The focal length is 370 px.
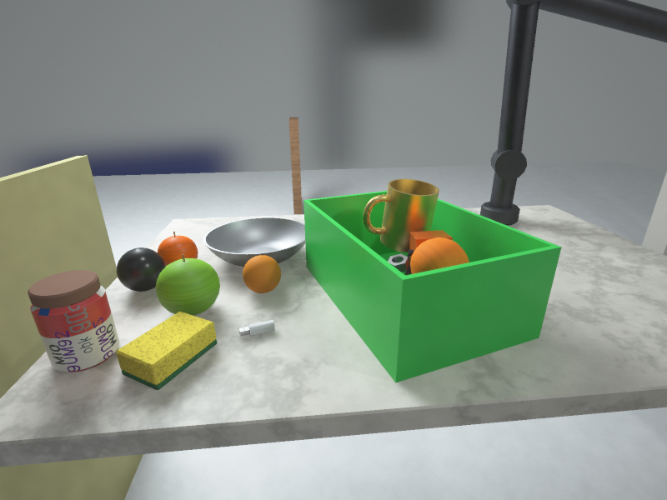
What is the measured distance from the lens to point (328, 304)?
52.8cm

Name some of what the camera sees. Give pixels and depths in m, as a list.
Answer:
- nut (399, 262): 0.529 m
- sponge (167, 349): 0.388 m
- bowl (256, 239): 0.733 m
- mug (403, 212): 0.514 m

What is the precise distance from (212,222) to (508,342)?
0.68 m

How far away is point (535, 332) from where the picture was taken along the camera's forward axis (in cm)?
44.5

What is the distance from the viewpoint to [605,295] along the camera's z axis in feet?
1.78

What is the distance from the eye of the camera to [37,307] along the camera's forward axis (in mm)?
375

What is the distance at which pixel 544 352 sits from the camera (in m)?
0.43

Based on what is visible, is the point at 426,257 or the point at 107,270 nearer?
the point at 426,257

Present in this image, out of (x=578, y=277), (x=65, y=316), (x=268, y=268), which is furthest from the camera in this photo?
(x=578, y=277)

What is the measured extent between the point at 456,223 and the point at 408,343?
24.9 cm

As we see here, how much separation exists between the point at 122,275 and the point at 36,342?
278 mm

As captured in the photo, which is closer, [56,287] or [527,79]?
[56,287]

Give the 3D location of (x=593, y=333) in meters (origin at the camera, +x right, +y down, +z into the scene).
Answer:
(0.321, 0.104, 0.459)

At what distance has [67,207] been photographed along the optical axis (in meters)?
0.75

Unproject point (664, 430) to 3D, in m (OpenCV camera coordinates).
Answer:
(0.984, 0.536, 1.101)

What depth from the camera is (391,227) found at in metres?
0.54

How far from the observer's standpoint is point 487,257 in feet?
1.65

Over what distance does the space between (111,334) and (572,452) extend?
120.4 cm
